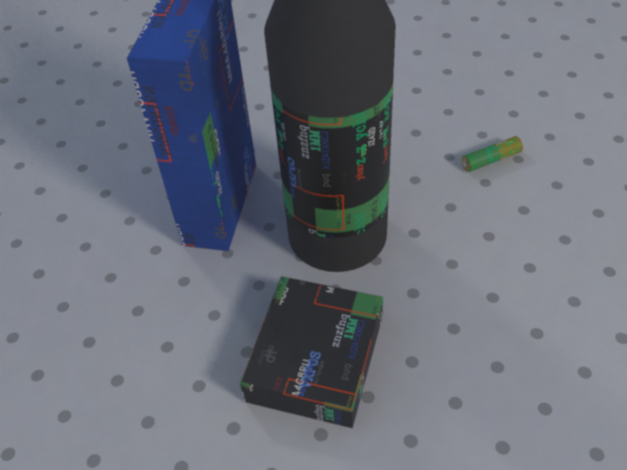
the surface at (331,163) distance to camera ... 46 cm.
depth reading for the battery near (491,153) ... 60 cm.
the surface at (299,78) depth value ... 42 cm.
